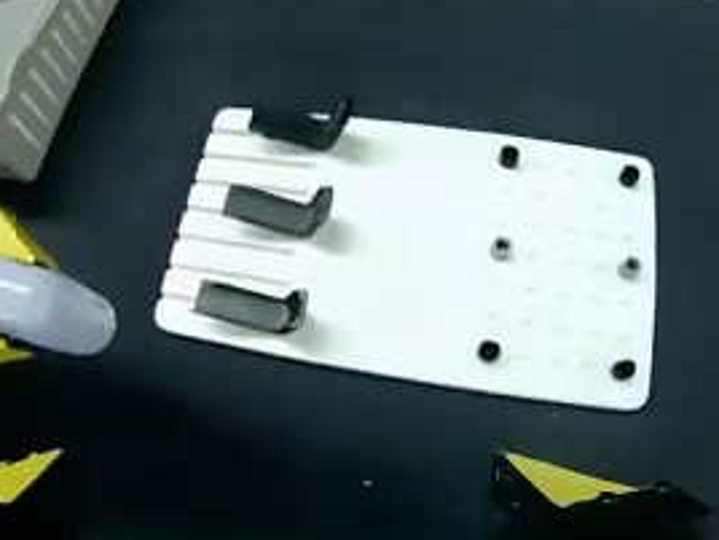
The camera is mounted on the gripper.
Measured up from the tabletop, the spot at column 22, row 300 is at 19.7 centimetres.
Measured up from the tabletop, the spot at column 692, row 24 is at 0.0 centimetres.
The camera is 32.1 centimetres above the tabletop.
